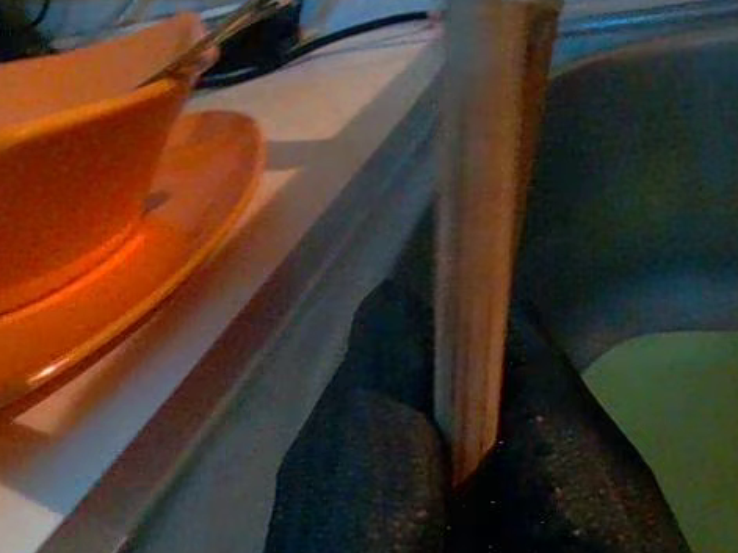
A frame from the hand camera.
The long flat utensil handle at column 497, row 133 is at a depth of 56 mm.
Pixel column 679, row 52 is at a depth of 288 mm.
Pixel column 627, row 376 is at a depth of 317 mm.
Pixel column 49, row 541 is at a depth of 125 mm.
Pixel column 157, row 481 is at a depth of 131 mm.
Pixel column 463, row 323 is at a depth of 59 mm.
